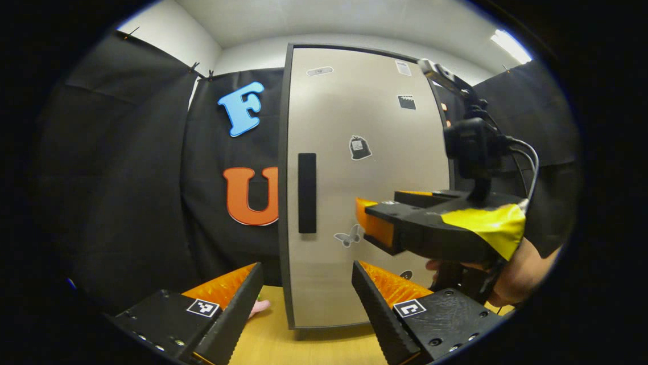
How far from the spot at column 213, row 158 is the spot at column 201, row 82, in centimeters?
66.6
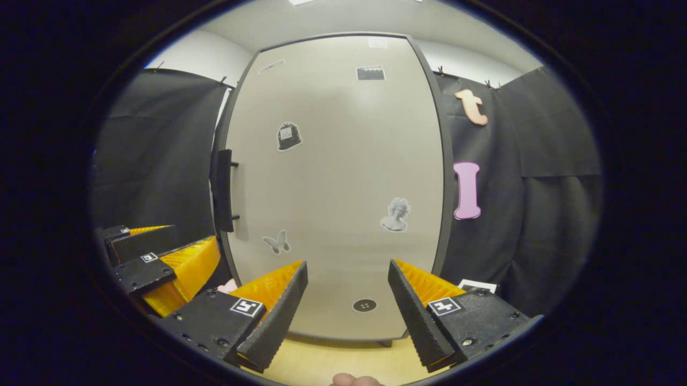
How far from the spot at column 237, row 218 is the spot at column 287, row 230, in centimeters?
11.0
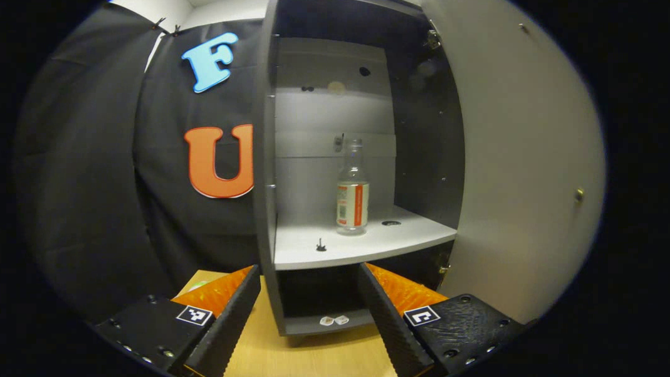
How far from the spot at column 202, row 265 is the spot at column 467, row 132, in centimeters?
102.1
